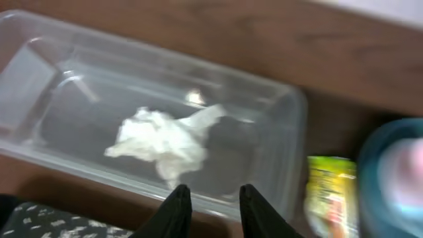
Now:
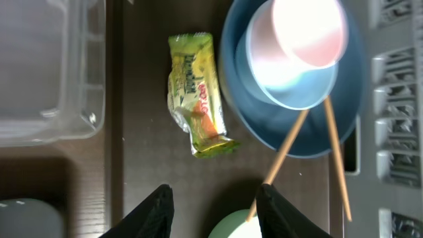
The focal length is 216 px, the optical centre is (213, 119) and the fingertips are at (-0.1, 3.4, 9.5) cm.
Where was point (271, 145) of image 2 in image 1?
out of view
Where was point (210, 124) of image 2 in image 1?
[341, 235]
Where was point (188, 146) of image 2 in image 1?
out of view
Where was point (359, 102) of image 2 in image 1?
out of view
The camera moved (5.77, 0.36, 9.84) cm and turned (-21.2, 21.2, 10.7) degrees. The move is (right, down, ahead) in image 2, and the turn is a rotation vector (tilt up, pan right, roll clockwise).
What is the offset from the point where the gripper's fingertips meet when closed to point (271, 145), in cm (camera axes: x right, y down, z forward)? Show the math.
In image 1: out of view, so can't triangulate
Depth by eye ≈ 21.4 cm
Right of the camera ≈ 5.9 cm
Down from the camera ≈ 2.6 cm
From the fingertips = (right, down, depth) − fingertips = (5.9, 2.6, 21.4) − (-0.1, 3.4, 9.5) = (6.0, -0.8, 11.9) cm
If I closed now, would that point be between the fingertips? no
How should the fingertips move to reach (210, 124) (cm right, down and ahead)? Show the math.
In image 1: (341, 235)
Lens distortion: small
Without the rotation = (341, 235) rotated by (21.2, -21.2, -10.7) degrees = (250, 124)
Disparity in x = 250 − 210 = 40 px
Pixels from centre = 250 − 213 = 37 px
Depth = (focal length × move right − pixels from centre × move ahead) ÷ disparity = (216 × 5.77 − 37 × 9.84) ÷ 40 = (1246.32 − 364.08) ÷ 40 = 882.24 ÷ 40 = 22.1 cm
Right of the camera = (x − centre x) × depth ÷ focal length = (210 − 213) × 22.1 ÷ 216 = -0.3 cm
Down from the camera = (y − centre y) × depth ÷ focal length = (124 − 119) × 22.1 ÷ 216 = 0.5 cm
From the fingertips = (right, down, depth) − fingertips = (-0.3, 0.5, 22.1) − (-0.1, 3.4, 9.5) = (-0.2, -2.9, 12.6) cm
If I closed now, would that point be between the fingertips? no
